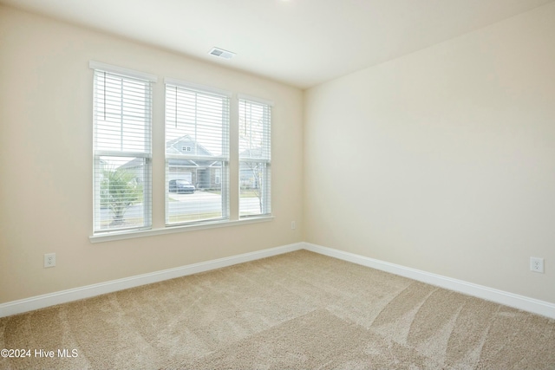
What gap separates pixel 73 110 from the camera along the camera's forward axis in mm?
2688

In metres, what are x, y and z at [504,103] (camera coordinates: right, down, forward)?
(2.14, -0.77, 2.63)

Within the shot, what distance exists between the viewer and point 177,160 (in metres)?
3.36

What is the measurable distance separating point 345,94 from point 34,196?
378 centimetres

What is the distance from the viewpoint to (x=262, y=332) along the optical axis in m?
2.14

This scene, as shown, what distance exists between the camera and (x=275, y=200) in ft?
14.2

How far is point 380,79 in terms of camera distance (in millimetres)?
3598

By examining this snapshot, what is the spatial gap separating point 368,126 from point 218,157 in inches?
80.4

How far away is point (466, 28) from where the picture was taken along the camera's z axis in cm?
274

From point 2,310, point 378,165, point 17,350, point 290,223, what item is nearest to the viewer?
point 17,350

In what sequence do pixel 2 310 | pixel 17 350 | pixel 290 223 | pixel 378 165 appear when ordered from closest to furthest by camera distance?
1. pixel 17 350
2. pixel 2 310
3. pixel 378 165
4. pixel 290 223

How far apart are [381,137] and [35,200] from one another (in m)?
3.77

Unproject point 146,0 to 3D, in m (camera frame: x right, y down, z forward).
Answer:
(-1.10, -1.54, 2.33)

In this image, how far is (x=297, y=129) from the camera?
15.1ft

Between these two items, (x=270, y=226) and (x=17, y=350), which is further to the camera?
(x=270, y=226)

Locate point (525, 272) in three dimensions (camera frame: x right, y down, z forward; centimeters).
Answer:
(225, 80, 253)

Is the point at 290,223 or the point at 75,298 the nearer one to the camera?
the point at 75,298

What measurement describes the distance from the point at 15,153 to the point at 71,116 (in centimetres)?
55

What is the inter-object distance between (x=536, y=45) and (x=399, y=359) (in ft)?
9.39

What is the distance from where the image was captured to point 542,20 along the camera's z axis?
2.41 m

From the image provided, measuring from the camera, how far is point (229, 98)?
12.4 ft

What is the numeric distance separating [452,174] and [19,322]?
421 cm

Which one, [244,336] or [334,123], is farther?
[334,123]
